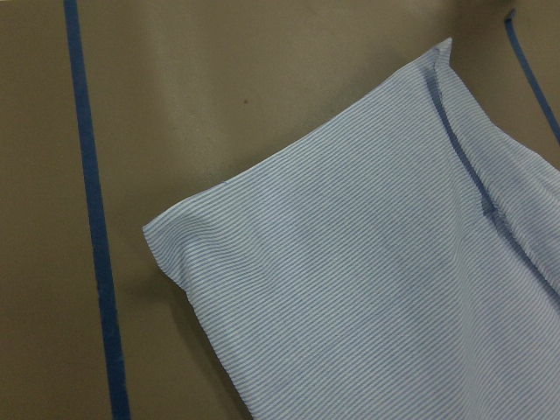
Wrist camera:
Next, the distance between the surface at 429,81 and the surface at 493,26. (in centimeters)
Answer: I get 12.7 centimeters.
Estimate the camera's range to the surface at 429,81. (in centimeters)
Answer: Roughly 34.0 centimeters from the viewpoint.
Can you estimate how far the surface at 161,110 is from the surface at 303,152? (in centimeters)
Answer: 11.2 centimeters or so.
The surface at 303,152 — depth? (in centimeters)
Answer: The depth is 29.3 centimeters.
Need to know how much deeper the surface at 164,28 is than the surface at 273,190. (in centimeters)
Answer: Approximately 5.4 centimeters.
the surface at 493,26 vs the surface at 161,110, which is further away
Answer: The surface at 493,26 is the more distant one.
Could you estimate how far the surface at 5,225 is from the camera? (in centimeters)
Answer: Estimated at 25.9 centimeters.
